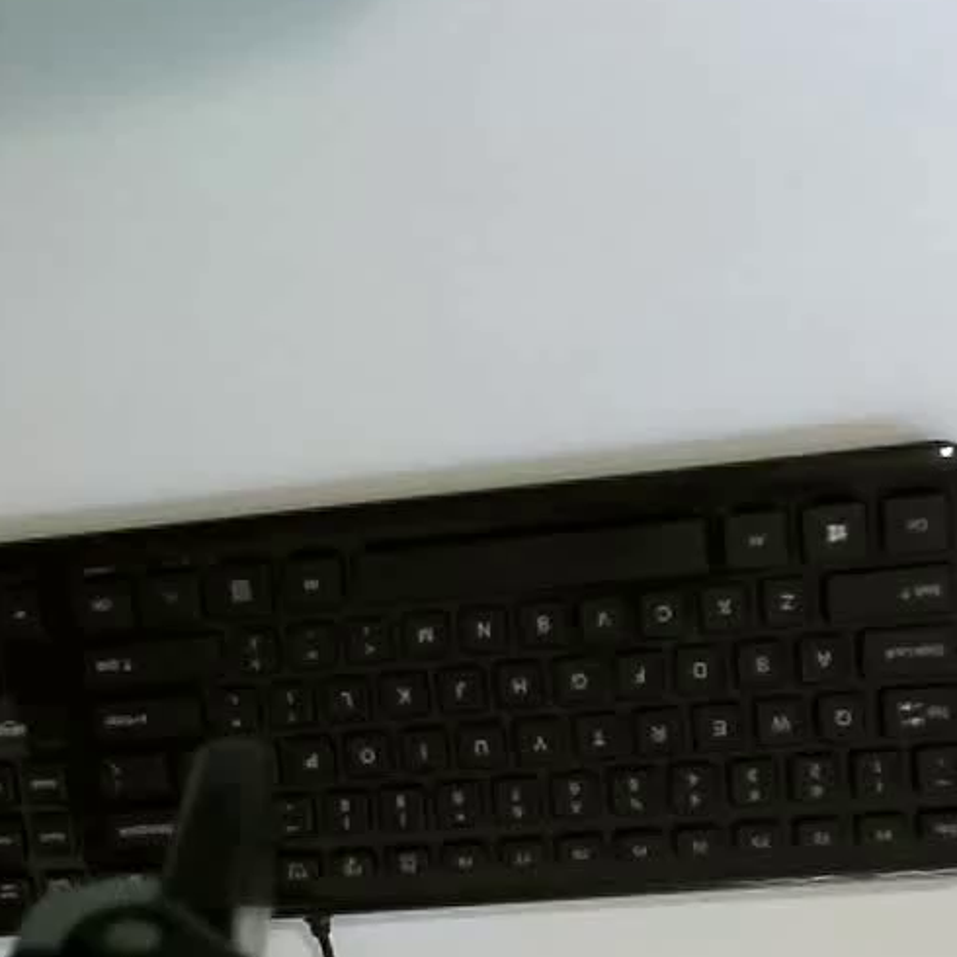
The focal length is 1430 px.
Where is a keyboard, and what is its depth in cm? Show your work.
Pixel: (612, 684)
Edge pixels: (311, 510), (351, 911)
Size in pixels = √((351 - 311)² + (911 - 510)²) = 403 px
True size ≈ 13.6 cm
Distance = focal length × true size / size in pixels = 1430 × 13.6 / 403 = 48.3 cm
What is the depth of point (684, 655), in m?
0.449
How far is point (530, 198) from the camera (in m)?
0.447
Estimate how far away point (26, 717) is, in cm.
48.8
